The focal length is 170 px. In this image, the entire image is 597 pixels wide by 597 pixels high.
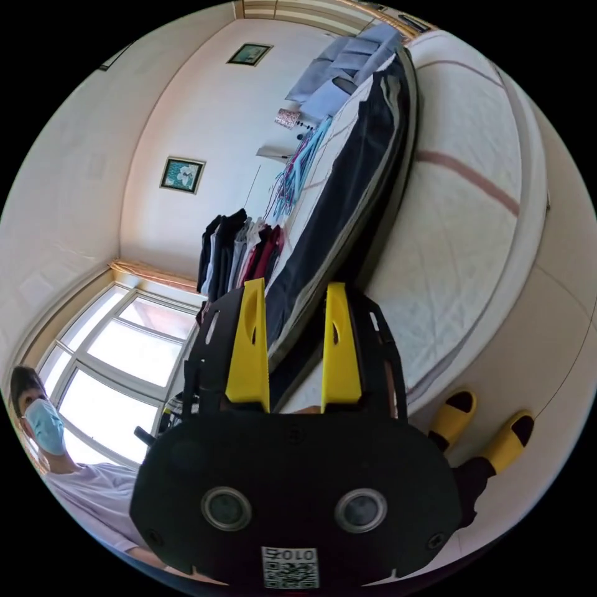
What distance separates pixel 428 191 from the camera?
0.295 feet

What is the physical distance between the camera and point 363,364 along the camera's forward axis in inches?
2.75

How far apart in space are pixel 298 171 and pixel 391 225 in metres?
0.78

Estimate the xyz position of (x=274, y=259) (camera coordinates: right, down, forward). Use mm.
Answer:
(-91, -171, 617)

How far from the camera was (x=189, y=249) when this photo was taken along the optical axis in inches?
83.17

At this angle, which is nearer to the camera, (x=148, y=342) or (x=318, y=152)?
(x=318, y=152)

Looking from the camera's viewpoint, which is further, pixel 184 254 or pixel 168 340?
pixel 184 254

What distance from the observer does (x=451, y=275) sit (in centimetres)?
9.6

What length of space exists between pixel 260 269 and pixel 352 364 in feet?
2.02

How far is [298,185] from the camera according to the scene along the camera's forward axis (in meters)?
0.65

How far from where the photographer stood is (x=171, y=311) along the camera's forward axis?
2130mm

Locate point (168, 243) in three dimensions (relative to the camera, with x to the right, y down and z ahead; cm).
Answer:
(-188.0, -89.4, 199.4)

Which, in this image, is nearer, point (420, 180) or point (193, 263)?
point (420, 180)

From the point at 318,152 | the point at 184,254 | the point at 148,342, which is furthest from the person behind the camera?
the point at 184,254

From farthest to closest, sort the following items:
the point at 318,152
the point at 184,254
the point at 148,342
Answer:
1. the point at 184,254
2. the point at 148,342
3. the point at 318,152

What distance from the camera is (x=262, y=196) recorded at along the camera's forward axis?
188.4 cm

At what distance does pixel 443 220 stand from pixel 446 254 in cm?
2.5

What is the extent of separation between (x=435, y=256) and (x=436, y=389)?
129 millimetres

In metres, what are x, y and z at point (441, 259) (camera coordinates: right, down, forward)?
(0.102, -0.034, 0.098)

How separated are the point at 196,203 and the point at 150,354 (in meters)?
1.93

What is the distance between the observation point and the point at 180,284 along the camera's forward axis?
6.557 ft

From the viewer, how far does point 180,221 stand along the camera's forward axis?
1892mm

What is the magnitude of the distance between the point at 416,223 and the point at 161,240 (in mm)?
2911
